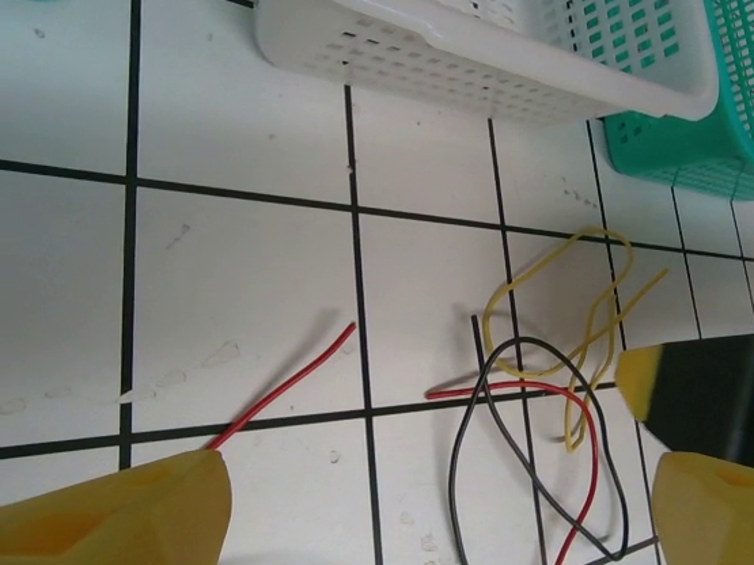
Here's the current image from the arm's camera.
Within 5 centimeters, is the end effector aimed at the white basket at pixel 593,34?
No
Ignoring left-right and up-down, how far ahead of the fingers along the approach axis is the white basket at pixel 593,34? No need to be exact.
12 inches
